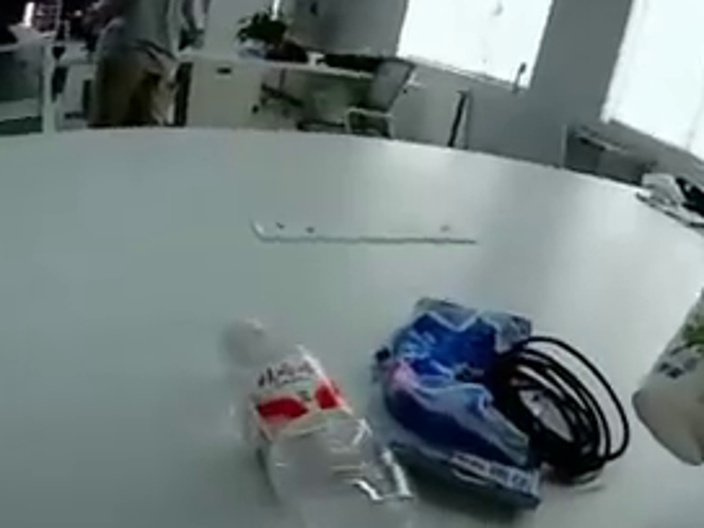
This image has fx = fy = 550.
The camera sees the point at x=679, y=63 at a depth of 94 inches.
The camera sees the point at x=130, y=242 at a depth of 21 inches.
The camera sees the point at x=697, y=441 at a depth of 8 inches.
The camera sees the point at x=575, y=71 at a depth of 118 inches.
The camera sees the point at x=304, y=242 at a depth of 24 inches.
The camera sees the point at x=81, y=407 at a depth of 12 inches.
